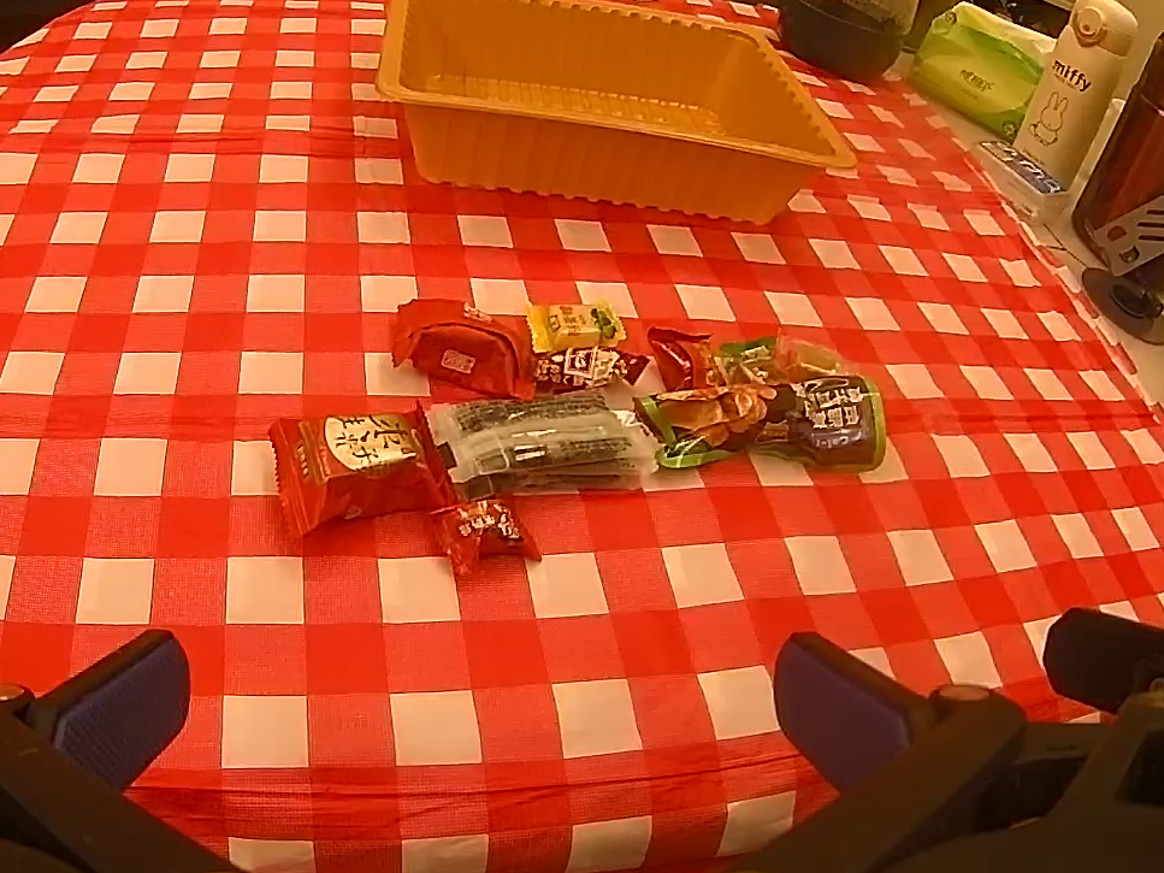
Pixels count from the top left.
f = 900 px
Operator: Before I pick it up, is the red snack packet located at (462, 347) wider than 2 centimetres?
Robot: Yes
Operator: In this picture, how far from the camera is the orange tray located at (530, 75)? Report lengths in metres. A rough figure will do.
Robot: Approximately 0.61 metres
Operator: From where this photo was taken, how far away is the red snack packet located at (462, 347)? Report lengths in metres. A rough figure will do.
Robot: Approximately 0.38 metres
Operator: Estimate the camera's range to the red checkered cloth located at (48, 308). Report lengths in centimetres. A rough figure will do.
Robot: Approximately 39 centimetres
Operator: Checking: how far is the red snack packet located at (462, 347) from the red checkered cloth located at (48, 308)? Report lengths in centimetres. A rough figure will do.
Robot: Approximately 20 centimetres
